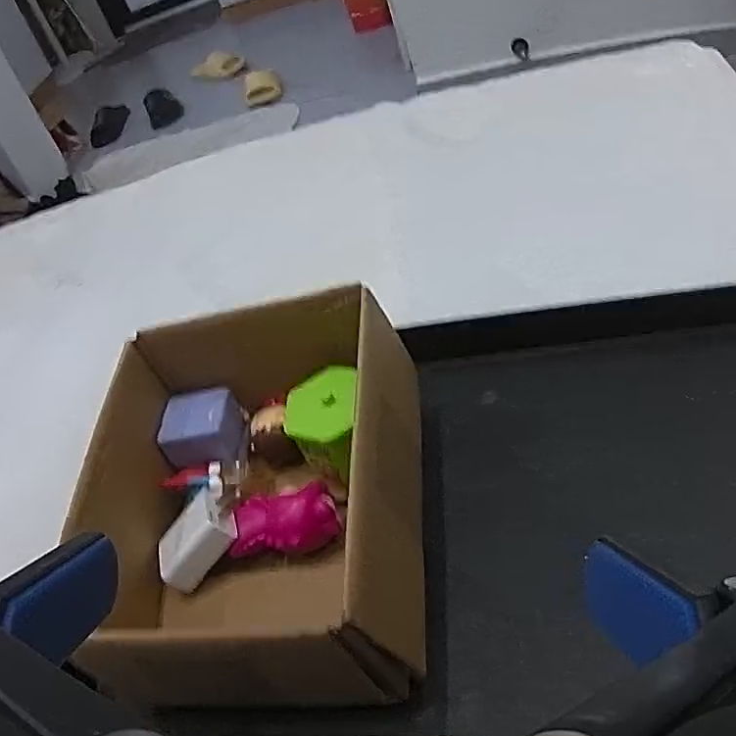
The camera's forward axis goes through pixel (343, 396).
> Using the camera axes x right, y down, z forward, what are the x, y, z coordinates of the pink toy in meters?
-0.035, 0.082, 0.368
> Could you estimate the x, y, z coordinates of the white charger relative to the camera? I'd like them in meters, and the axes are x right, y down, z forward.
-0.083, 0.098, 0.364
